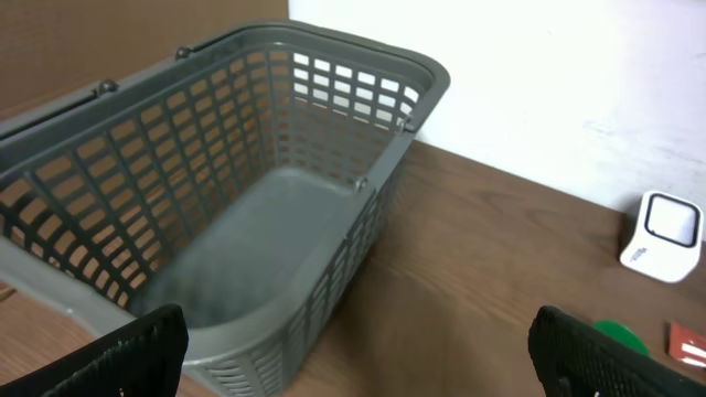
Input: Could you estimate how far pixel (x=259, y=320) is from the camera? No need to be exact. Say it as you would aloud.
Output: nineteen centimetres
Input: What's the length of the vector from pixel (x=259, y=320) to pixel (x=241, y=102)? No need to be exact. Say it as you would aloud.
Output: forty centimetres
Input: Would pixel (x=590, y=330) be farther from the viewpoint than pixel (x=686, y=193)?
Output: no
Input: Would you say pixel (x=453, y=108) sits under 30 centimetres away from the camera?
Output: no
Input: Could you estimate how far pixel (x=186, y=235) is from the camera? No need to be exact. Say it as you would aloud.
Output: fifty centimetres
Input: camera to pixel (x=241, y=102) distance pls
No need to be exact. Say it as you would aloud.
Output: fifty-two centimetres
